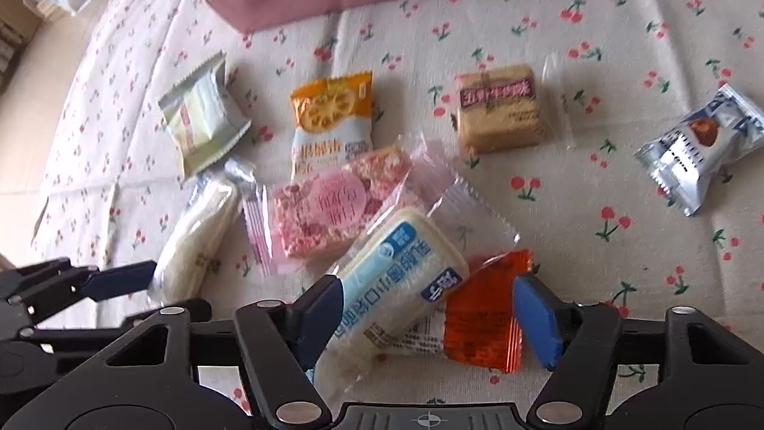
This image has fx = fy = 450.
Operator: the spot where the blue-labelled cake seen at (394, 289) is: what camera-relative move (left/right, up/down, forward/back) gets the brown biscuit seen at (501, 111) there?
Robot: left: 0.045 m, then down: 0.073 m, then back: 0.024 m
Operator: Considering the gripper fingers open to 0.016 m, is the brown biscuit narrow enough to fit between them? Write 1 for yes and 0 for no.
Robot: 0
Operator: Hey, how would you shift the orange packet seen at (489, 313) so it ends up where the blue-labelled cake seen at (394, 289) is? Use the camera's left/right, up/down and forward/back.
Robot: left: 0.038 m, then up: 0.010 m, then back: 0.000 m
